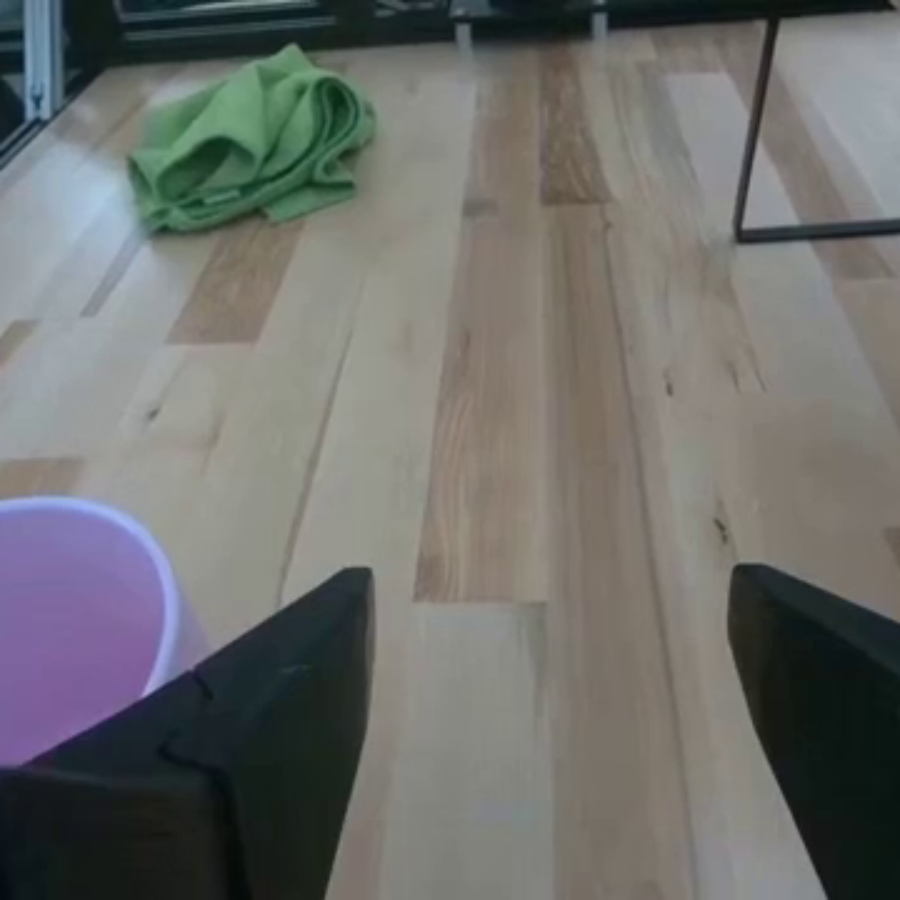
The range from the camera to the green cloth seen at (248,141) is 44 centimetres.
